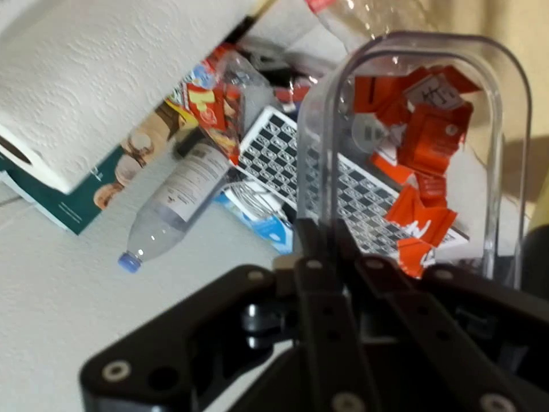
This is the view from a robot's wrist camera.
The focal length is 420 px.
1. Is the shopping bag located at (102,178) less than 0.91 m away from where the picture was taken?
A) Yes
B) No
A
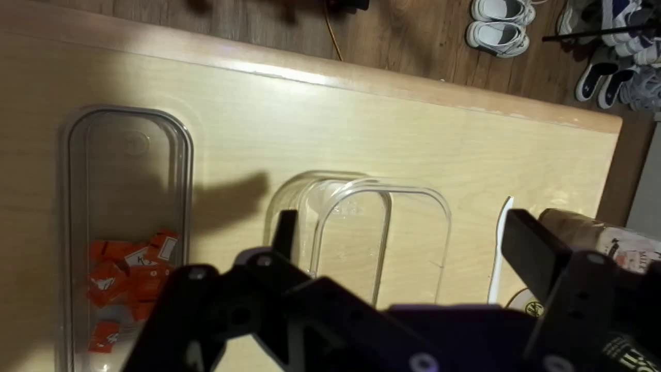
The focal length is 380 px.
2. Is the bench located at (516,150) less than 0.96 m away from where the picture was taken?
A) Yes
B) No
A
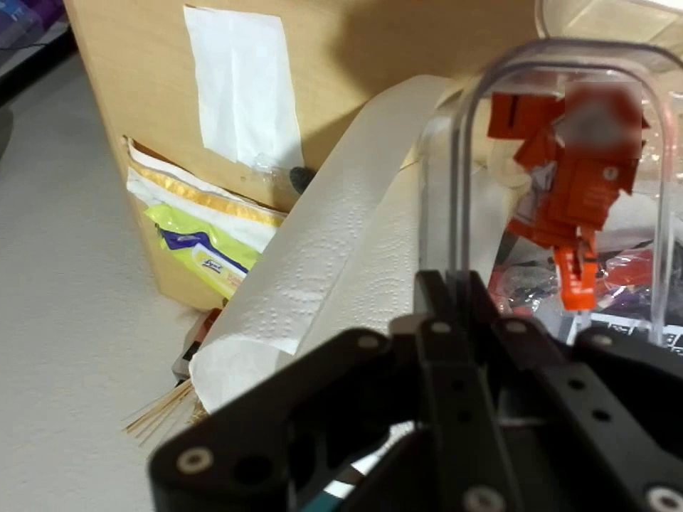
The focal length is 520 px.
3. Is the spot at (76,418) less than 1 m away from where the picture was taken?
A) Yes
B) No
A
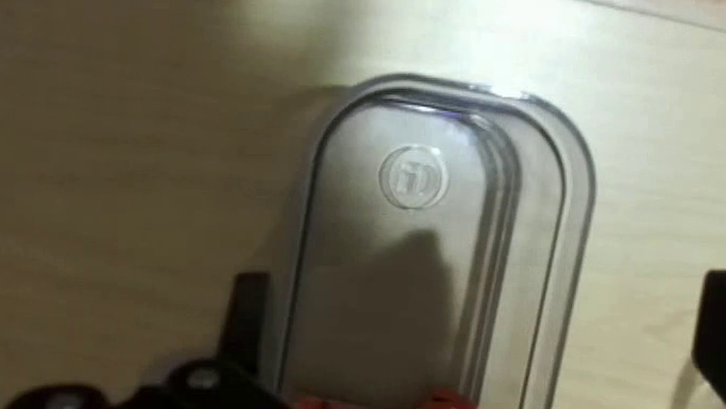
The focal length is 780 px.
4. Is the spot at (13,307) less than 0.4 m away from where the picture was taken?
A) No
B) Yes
B
